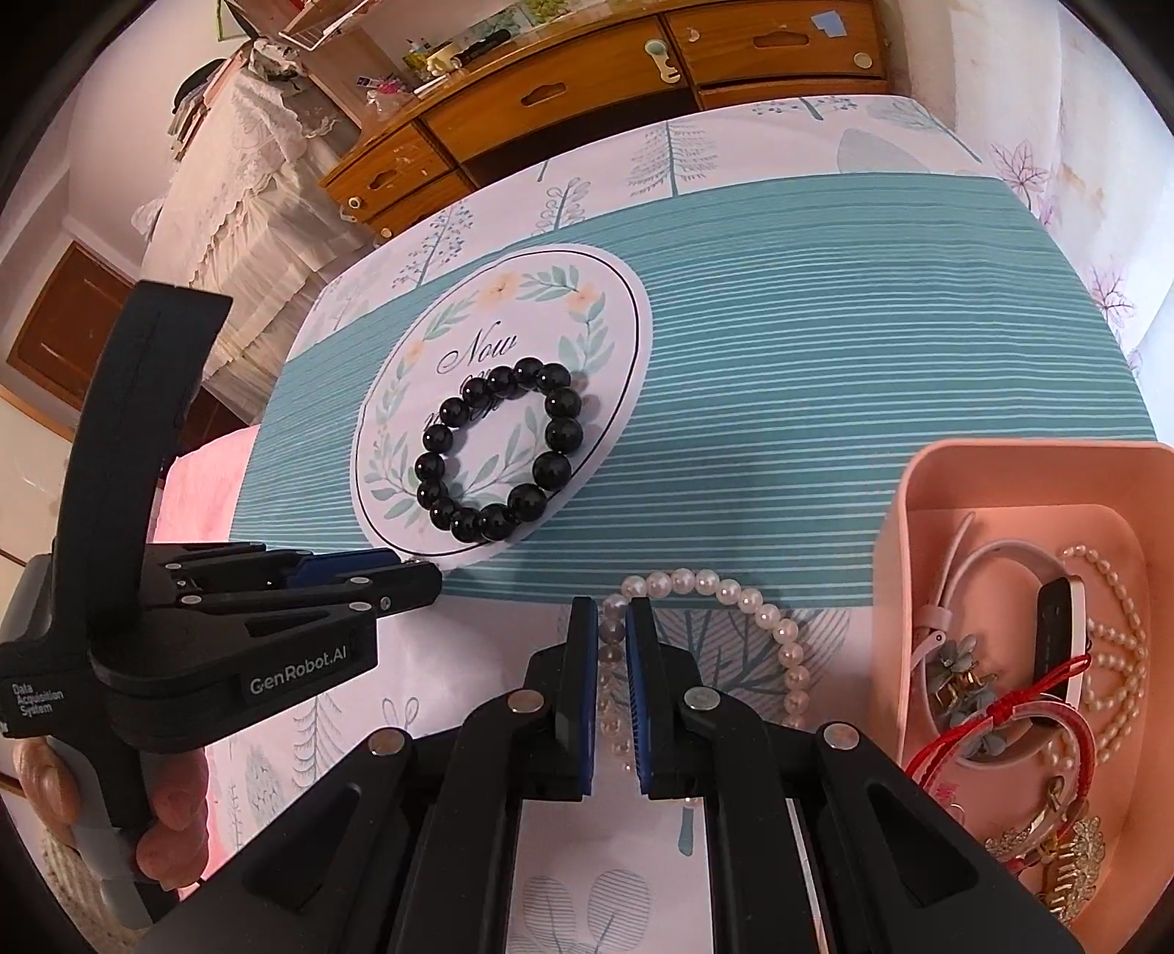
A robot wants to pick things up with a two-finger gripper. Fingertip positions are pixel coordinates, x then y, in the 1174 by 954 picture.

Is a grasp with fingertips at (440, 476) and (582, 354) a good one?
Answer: No

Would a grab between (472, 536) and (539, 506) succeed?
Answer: No

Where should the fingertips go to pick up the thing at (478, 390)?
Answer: [[433, 551], [478, 483]]

